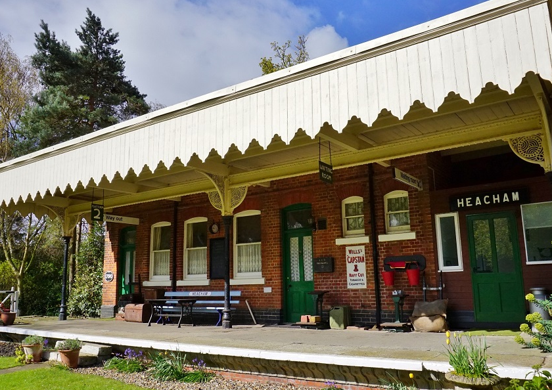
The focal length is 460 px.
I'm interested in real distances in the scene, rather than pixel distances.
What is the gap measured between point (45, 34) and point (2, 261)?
35.7 ft

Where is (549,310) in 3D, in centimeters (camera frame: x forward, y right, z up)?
(558, 334, -141)

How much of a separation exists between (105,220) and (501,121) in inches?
400

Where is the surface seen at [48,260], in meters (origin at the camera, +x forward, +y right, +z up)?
(23.72, -11.59, -3.34)

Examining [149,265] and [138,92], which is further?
[138,92]

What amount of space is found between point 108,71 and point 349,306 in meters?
18.8

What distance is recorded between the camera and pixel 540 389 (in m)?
2.47

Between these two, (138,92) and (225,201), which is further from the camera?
(138,92)

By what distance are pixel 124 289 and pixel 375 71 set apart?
11.7 metres

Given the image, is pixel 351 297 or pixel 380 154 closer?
pixel 380 154

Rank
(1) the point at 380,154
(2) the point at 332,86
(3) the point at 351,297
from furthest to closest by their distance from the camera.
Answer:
1. (3) the point at 351,297
2. (1) the point at 380,154
3. (2) the point at 332,86

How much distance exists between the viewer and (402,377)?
5028 millimetres

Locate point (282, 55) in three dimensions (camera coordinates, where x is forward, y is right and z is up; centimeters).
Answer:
(2377, 32, 717)

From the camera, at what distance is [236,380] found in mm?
6364

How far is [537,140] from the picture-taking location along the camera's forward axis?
6.83 m

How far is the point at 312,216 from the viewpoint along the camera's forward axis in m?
10.8

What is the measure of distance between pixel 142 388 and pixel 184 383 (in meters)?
0.57

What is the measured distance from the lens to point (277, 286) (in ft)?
36.6

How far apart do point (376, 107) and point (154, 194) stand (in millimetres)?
8038

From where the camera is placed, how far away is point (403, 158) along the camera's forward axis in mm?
9782

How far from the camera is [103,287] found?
1517cm

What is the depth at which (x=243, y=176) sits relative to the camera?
33.6 ft

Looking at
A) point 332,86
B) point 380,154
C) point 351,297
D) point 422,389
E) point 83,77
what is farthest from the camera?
point 83,77
